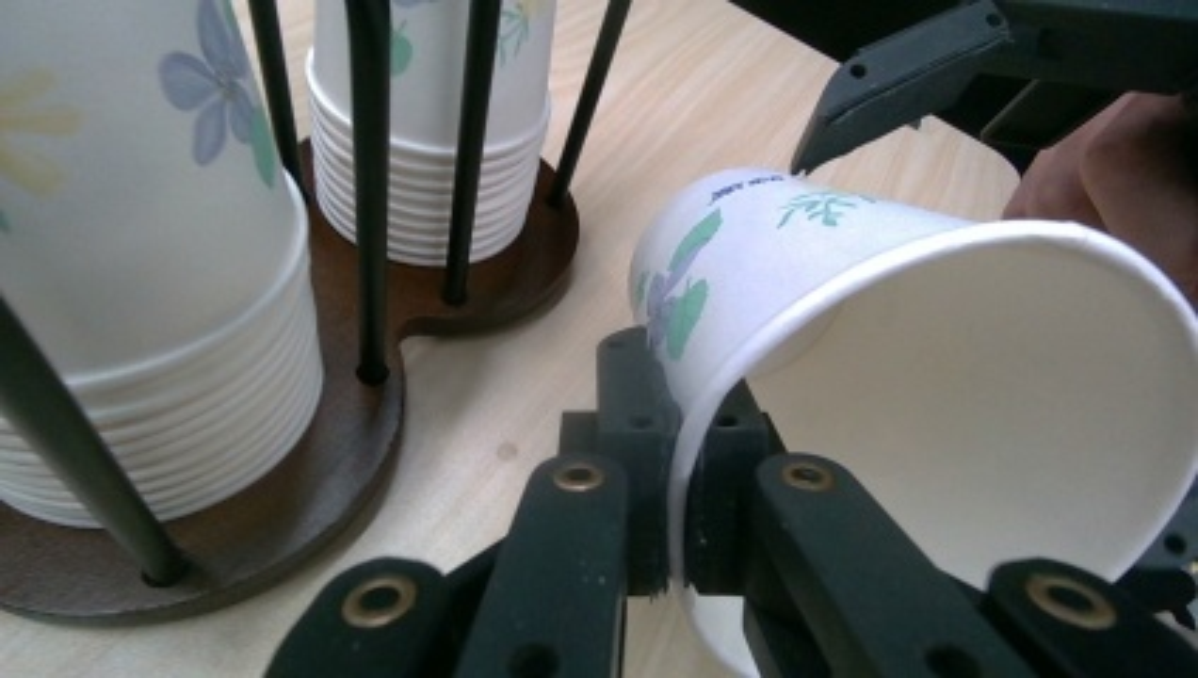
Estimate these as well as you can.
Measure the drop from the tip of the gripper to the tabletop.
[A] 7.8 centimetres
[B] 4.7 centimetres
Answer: A
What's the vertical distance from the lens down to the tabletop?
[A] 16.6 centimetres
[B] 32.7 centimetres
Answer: A
